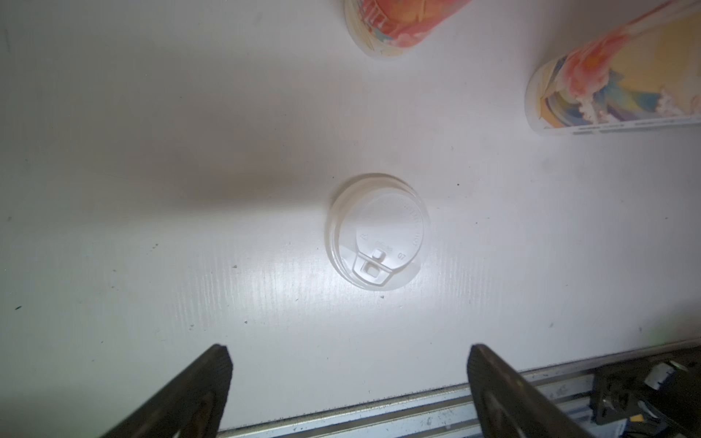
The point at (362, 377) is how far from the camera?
It's roughly 9.0 inches from the lens.
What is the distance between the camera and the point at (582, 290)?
About 10.5 inches.
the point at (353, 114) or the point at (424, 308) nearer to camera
The closer one is the point at (353, 114).
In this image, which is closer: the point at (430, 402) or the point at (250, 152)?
The point at (250, 152) is nearer.
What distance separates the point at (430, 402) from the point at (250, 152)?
That's roughly 10.9 inches.
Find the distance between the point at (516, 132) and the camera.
Its depth is about 8.6 inches.
